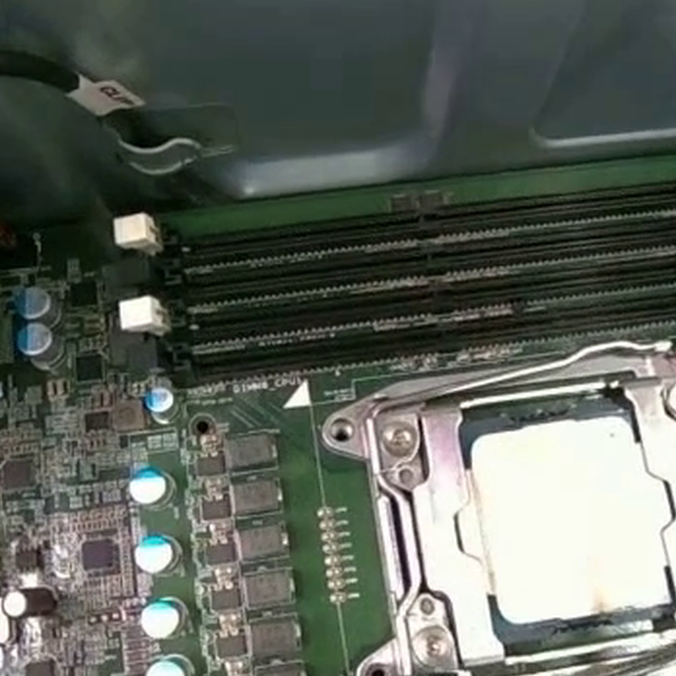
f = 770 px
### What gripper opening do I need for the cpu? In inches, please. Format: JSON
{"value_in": 1.8}

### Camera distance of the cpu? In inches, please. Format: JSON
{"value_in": 6.9}

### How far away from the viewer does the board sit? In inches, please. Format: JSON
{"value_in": 7.0}

